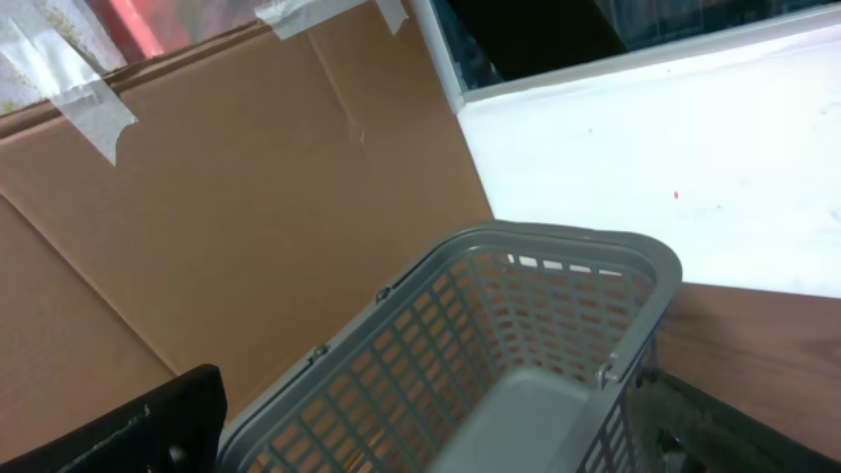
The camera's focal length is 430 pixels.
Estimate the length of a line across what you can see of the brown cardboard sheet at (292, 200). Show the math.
Actual span ≈ 60.6 cm
Endpoints: (85, 278), (463, 137)
Span in pixels = √((463 - 85)² + (278 - 137)²) = 403 px
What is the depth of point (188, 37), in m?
0.480
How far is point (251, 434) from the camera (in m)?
0.413
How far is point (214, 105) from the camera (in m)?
0.497
